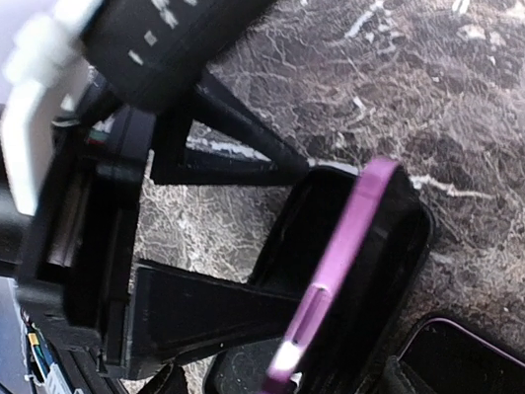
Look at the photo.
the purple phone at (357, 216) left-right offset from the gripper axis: 2 cm right
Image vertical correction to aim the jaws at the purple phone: up
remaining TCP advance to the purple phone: 2 cm
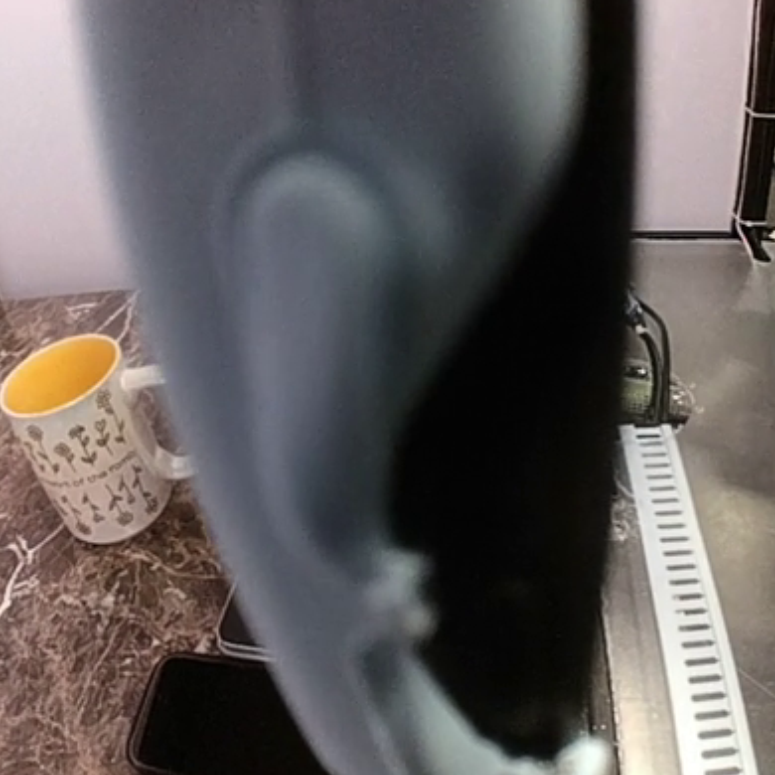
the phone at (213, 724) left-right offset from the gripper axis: 13 cm left
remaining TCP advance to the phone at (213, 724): 14 cm
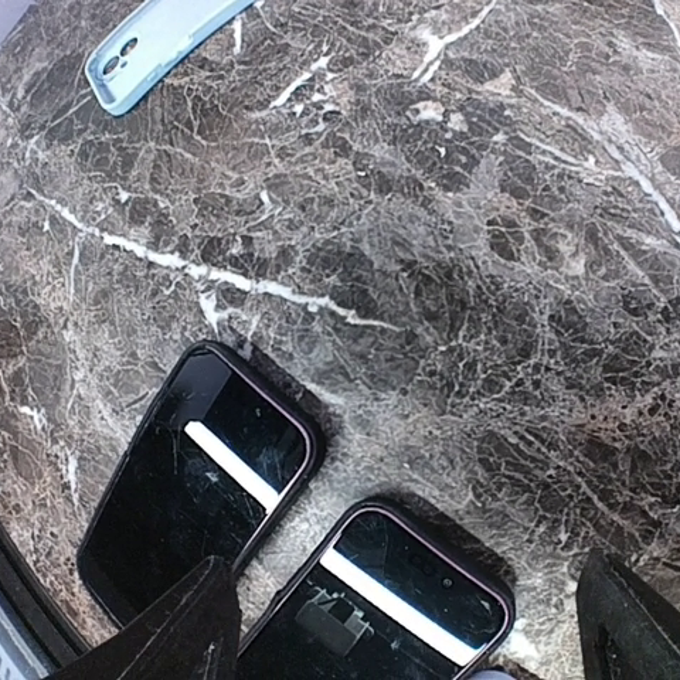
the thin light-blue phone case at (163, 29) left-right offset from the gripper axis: 16 cm left
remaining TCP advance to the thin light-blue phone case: 24 cm
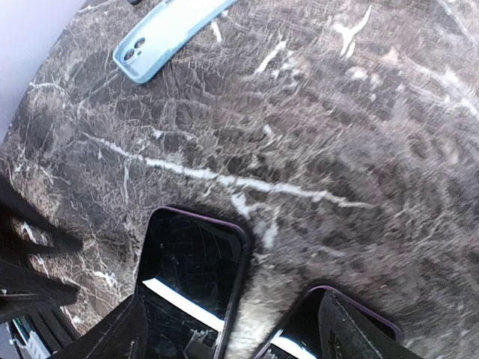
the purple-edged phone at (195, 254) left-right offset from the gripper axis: 3 cm left
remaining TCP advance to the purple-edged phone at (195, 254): 7 cm
